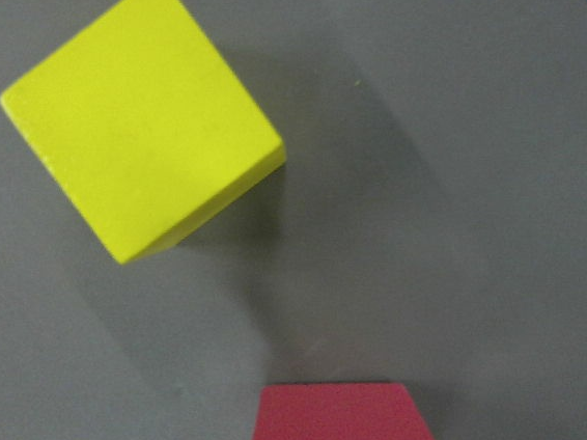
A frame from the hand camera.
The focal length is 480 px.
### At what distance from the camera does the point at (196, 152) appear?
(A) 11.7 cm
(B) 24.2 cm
A

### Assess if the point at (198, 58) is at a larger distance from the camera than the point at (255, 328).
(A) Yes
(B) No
B

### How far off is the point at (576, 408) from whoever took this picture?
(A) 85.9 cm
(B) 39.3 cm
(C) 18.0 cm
C

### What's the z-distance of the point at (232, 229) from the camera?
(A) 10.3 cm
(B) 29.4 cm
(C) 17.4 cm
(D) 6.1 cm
C

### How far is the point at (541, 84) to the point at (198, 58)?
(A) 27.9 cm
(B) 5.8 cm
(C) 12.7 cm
C

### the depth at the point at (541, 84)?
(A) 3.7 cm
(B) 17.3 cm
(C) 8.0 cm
B

